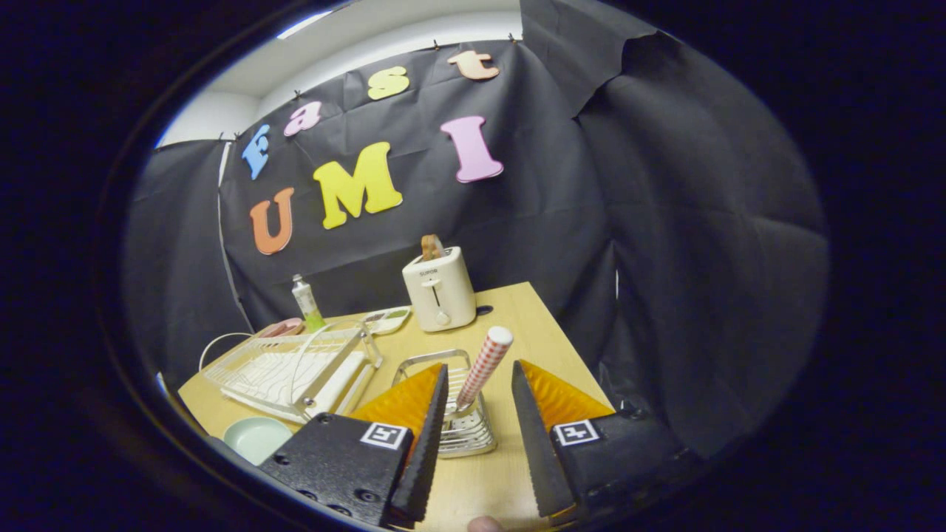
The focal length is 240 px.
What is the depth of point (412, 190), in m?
0.76
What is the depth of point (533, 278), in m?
0.84
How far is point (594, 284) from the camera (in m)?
0.83
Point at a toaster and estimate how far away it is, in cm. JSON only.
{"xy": [438, 289], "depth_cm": 46.8}
